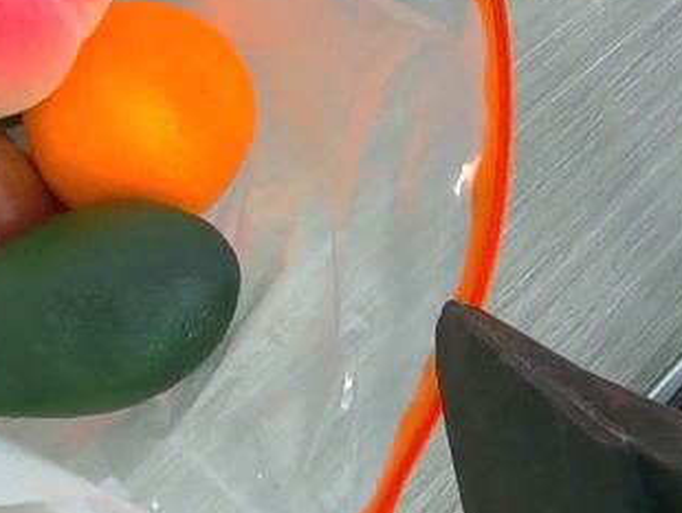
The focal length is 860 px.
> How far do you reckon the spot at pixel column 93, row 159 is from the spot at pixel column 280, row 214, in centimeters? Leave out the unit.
16.3
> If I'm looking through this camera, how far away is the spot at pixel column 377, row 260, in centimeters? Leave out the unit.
43.2
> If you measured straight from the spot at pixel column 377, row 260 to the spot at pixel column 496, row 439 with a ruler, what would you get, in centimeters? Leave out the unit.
31.1
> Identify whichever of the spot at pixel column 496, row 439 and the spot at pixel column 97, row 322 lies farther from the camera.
spot at pixel column 97, row 322
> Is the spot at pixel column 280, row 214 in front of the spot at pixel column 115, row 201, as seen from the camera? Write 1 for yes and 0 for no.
0
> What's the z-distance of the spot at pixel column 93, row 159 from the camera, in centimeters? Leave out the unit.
25.4
